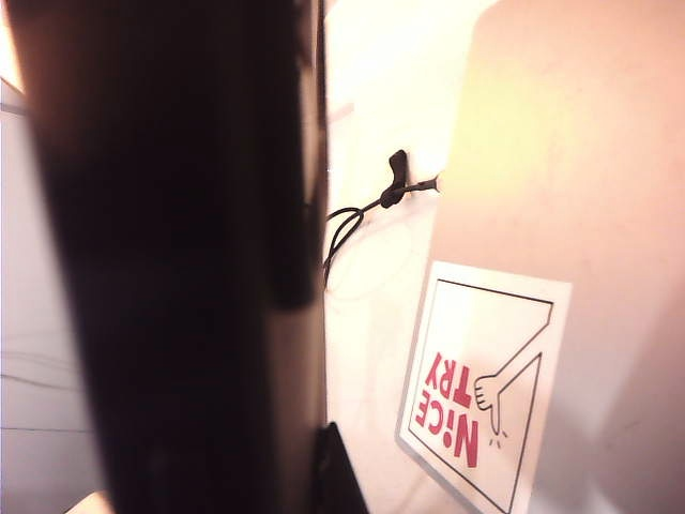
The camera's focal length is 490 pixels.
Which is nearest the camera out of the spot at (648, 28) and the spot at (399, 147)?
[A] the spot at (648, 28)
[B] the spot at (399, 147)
[A] the spot at (648, 28)
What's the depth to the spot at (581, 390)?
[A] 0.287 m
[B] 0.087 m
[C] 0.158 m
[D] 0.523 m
[C] 0.158 m
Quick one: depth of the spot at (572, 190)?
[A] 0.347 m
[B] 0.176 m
[B] 0.176 m
